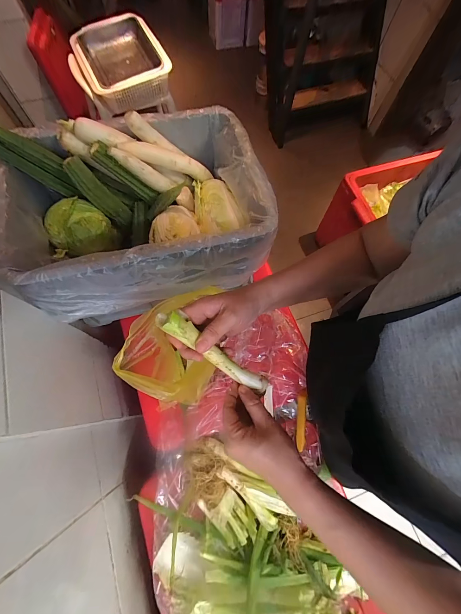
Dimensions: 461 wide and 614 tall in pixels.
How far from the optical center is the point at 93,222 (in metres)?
0.622

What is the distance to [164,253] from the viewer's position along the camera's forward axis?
0.490 meters

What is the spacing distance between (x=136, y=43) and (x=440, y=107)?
1.762m

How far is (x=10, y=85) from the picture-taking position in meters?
1.419

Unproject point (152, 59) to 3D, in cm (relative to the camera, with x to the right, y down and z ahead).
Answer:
(-42.2, -133.2, 142.1)

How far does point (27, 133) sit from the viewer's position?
1.873 feet

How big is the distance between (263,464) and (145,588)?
626mm

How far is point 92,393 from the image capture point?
674 millimetres

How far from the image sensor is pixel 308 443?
68.0 centimetres

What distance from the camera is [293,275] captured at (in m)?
0.370

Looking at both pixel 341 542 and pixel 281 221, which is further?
pixel 281 221

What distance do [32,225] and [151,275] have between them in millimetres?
272

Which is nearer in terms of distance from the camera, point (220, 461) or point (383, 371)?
point (383, 371)

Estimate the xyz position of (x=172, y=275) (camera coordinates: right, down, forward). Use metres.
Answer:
(-0.124, -0.067, 0.564)

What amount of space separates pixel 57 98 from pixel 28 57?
0.675ft

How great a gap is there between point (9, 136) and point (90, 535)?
0.896 m

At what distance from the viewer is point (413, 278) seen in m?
0.231

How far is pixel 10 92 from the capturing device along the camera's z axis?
1.443 m

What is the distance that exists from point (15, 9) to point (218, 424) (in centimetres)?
196.8

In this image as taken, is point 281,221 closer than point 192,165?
No

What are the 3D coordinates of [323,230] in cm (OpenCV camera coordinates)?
(46.7, -38.5, 132.3)

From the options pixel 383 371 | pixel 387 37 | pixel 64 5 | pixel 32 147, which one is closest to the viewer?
pixel 383 371

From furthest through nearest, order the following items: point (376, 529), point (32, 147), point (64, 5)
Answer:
point (64, 5)
point (32, 147)
point (376, 529)
